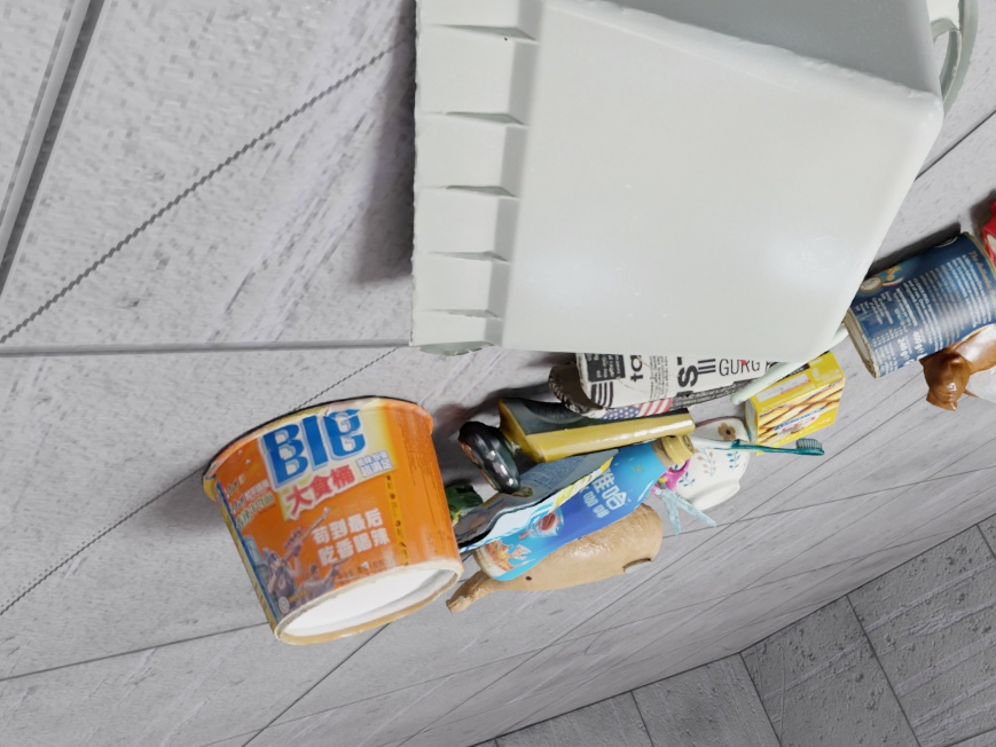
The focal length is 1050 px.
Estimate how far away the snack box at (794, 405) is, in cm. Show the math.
Endpoints: (748, 437), (845, 378)
Physical size ≈ 10.8 cm
Size in pixels = √((845 − 748)² + (437 − 378)²) = 114 px
Depth = focal length × physical size ÷ size in pixels = 1050 × 10.8 ÷ 114 = 99.5 cm
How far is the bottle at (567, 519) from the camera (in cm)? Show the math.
Endpoints: (489, 577), (663, 455)
Physical size ≈ 18.7 cm
Size in pixels = √((663 − 489)² + (577 − 455)²) = 213 px
Depth = focal length × physical size ÷ size in pixels = 1050 × 18.7 ÷ 213 = 92.2 cm
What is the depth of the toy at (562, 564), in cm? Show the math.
Endpoints: (448, 609), (663, 527)
Physical size ≈ 22.8 cm
Size in pixels = √((663 − 448)² + (609 − 527)²) = 230 px
Depth = focal length × physical size ÷ size in pixels = 1050 × 22.8 ÷ 230 = 104.1 cm
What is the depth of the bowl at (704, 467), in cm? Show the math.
Endpoints: (741, 420), (686, 501)
Physical size ≈ 9.5 cm
Size in pixels = √((741 − 686)² + (501 − 420)²) = 98 px
Depth = focal length × physical size ÷ size in pixels = 1050 × 9.5 ÷ 98 = 101.8 cm
